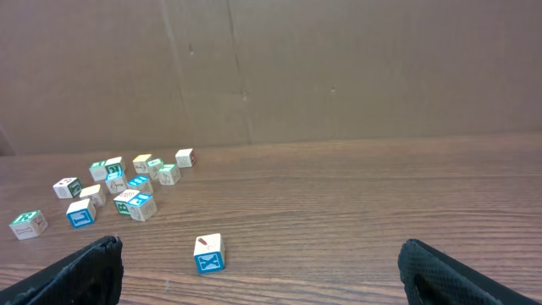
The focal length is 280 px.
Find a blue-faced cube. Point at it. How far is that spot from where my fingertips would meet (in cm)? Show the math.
Where the fingertips would meet: pixel (268, 252), depth ≈ 9.5 cm
Blue-faced cube: pixel (81, 210), depth ≈ 43.1 cm
Forward = object depth − fingertip depth = 43.1 − 9.5 = 33.6 cm
Right of the fingertips ≈ -29.6 cm
Down from the fingertips ≈ 5.9 cm
Straight-line distance = √(forward² + right² + down²) = √(33.6² + (-29.6)² + 5.9²) = 45.2 cm
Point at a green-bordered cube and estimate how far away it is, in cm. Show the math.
Pixel: (168, 173)
Edge pixels: (158, 174), (179, 174)
Size in pixels = 179 − 158 = 21 px
Physical size ≈ 3.9 cm
Distance = focal length × physical size / size in pixels = 280 × 3.9 / 21 = 52.0 cm
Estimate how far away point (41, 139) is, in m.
0.794
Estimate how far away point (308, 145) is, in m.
0.612
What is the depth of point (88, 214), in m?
0.437
